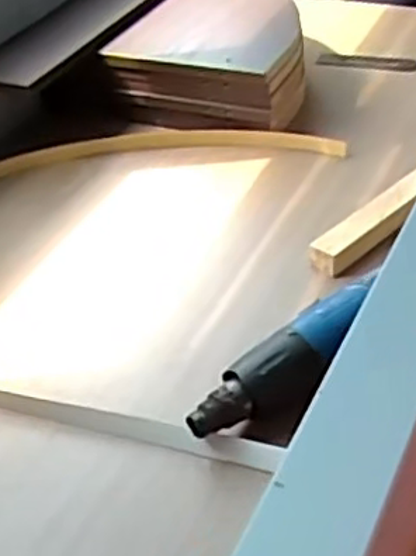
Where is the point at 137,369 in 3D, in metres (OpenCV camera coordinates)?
(-0.069, 0.089, 0.832)

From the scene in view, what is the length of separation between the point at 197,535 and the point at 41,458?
16.9 cm

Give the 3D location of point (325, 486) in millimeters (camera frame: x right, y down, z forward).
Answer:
(18, 33, 133)

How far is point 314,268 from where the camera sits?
3.139 ft

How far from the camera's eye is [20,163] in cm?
114.1

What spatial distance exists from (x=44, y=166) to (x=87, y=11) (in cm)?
34.3

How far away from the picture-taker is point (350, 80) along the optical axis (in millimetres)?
1391

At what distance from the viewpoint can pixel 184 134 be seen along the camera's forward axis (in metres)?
1.204

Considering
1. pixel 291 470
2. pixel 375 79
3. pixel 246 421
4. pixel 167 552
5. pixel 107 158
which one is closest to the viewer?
pixel 291 470

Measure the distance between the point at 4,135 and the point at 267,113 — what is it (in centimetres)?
37.2

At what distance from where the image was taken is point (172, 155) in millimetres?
1187

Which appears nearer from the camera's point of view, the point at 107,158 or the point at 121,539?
the point at 121,539

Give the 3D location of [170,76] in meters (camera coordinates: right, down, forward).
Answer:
(-0.051, -0.278, 1.194)

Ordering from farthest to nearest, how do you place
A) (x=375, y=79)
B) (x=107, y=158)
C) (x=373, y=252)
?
(x=375, y=79) > (x=107, y=158) > (x=373, y=252)

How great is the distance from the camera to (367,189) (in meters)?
1.048

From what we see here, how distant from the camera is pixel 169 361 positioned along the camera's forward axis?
84.5 cm

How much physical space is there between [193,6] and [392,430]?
131.5 centimetres

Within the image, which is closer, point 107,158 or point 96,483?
point 96,483

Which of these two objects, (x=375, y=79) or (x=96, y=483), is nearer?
(x=96, y=483)

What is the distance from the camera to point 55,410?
798 millimetres

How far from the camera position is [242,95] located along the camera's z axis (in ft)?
3.798

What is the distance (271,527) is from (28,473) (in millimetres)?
667

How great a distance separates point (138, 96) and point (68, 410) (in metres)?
0.590
